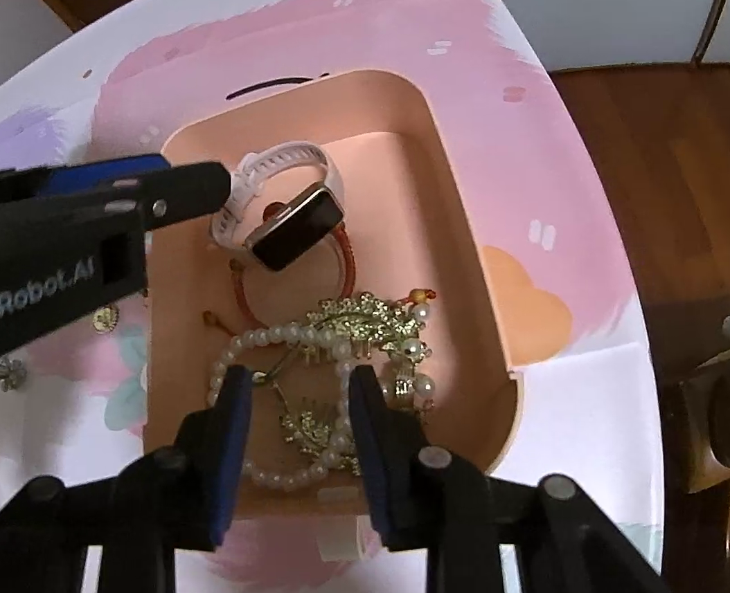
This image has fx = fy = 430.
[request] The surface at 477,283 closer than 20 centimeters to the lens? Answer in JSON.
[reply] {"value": true}
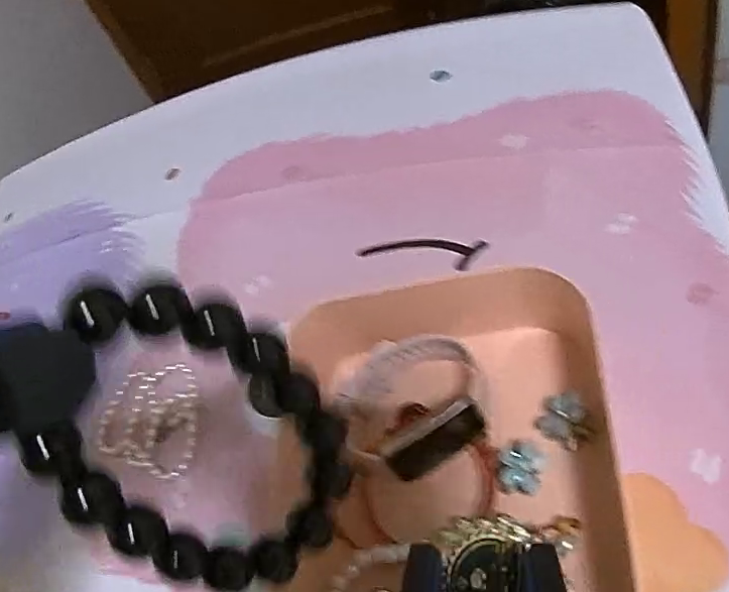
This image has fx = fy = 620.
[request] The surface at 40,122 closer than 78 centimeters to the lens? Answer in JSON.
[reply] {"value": false}
